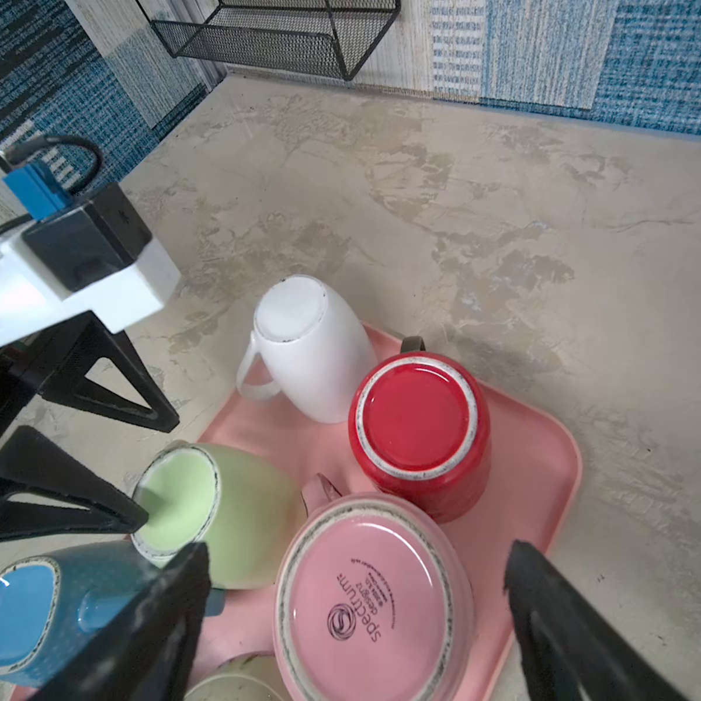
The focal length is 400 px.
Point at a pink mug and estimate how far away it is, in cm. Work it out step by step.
Location: (368, 606)
Edge pixels: (277, 596), (472, 596)
Size in pixels = 472 - 277 = 195 px
Actual size ≈ 8.2 cm
Depth = focal length * actual size / size in pixels = 400 * 8.2 / 195 = 16.8 cm
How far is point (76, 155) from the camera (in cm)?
61.3
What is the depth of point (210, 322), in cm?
42.2
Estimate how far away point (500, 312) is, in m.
0.343
